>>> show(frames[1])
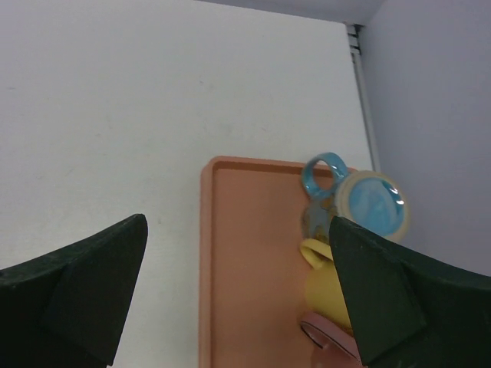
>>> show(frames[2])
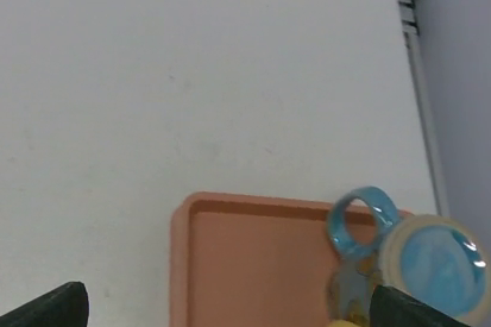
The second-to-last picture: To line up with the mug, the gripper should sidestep right.
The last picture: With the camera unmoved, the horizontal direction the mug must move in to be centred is left.
